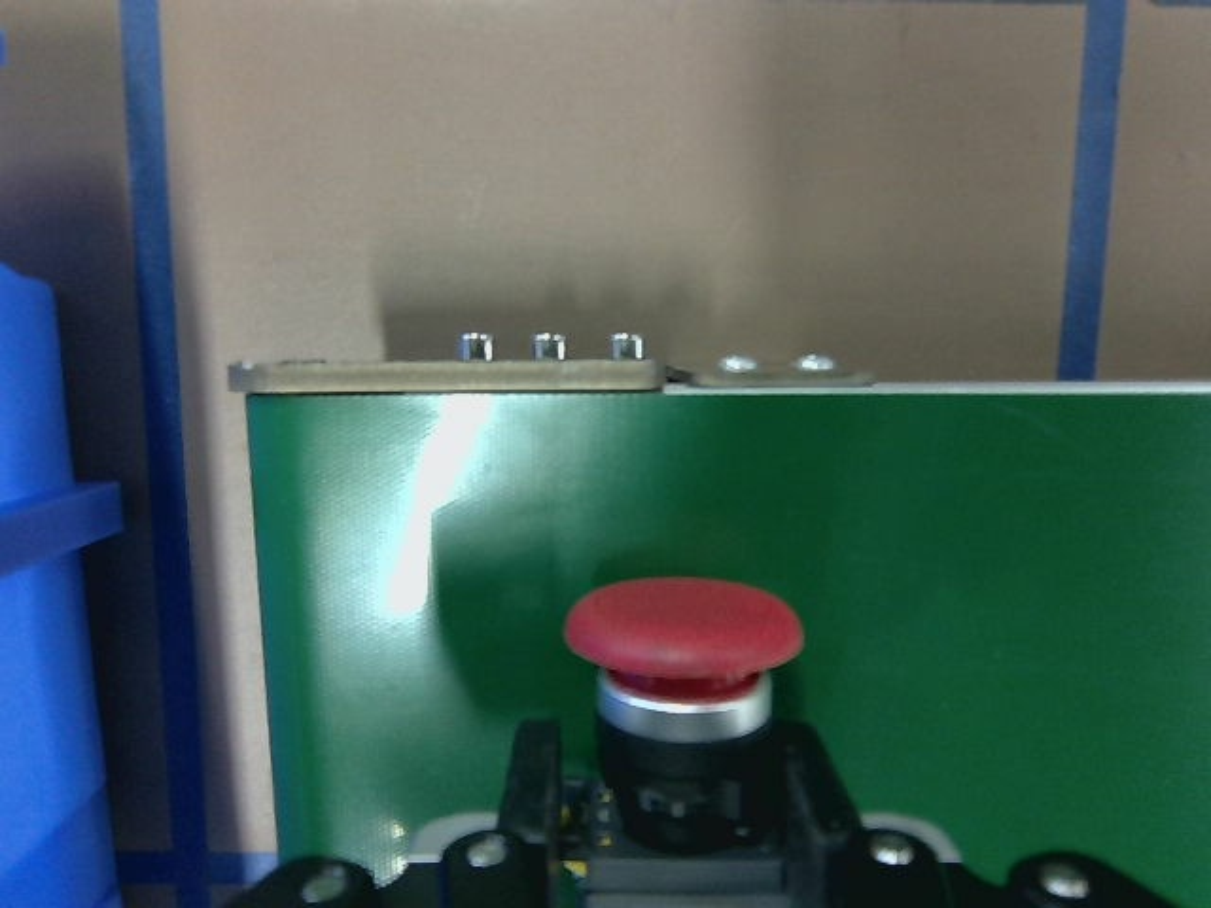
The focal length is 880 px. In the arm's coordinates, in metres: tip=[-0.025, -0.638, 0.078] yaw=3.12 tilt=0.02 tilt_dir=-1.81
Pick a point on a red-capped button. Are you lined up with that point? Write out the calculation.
Red-capped button: pixel (657, 625)
Where the gripper would land: (678, 772)
Offset right in the picture ~ -0.004 m
Offset up in the picture ~ 0.032 m
Picture right, in the arm's axes = (cos(yaw), sin(yaw)) = (cos(3.12), sin(3.12)) = (-1.000, 0.022)
Picture up, in the arm's axes = (-sin(yaw), cos(yaw)) = (-0.022, -1.000)
Move = offset right * picture right + offset up * picture up = -0.004 * (-1.000, 0.022) + 0.032 * (-0.022, -1.000) = (0.003, -0.032) m
Target = tip + move = (-0.025, -0.638) + (0.003, -0.032) = (-0.022, -0.670) m
Length of the move = sqrt(0.003**2 + (-0.032)**2) = 0.032 m
Lined up (within 0.02 m)? 0.032 >= 0.02, so no
